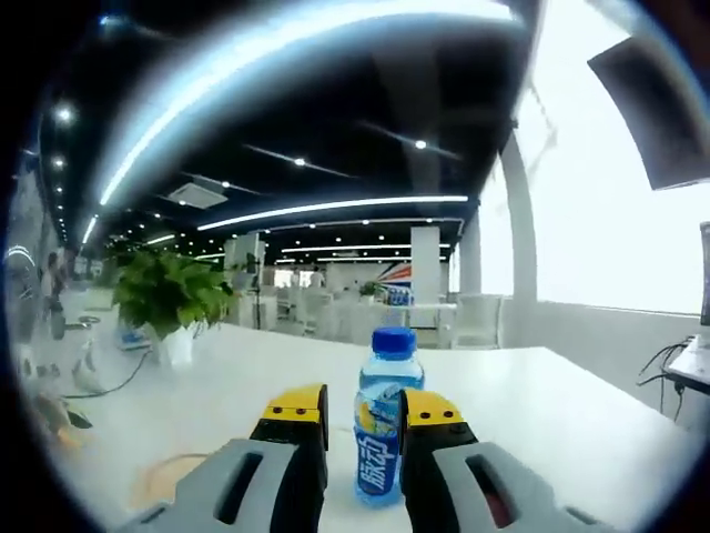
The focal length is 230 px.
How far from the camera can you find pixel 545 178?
150.3 centimetres

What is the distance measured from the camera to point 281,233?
521.8cm

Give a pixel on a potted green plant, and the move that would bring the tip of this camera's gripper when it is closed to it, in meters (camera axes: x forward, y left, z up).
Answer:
[166, 305], offset (0.282, 0.483, -0.022)

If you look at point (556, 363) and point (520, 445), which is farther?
point (556, 363)

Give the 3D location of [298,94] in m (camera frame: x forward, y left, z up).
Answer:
(1.864, 0.686, 1.865)

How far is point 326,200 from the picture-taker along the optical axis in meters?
4.117

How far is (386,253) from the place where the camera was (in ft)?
16.647

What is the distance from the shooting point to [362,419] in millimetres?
179

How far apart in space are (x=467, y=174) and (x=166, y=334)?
4007mm

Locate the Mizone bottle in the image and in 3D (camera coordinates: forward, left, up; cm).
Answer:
(384, 428), at (16.9, -1.7, -13.2)

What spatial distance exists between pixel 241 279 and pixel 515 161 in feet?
15.147

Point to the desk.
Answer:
(555, 411)

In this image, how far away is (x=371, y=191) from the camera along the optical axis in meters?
3.898

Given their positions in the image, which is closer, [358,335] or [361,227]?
[358,335]

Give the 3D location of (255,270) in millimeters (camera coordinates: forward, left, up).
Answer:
(3862, 1932, 52)

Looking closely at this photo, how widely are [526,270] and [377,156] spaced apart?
7.900ft

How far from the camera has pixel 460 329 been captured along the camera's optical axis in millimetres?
2043

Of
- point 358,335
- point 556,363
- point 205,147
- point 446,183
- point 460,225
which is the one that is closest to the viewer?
point 556,363

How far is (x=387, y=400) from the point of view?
17.4 cm

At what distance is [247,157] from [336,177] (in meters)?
1.424
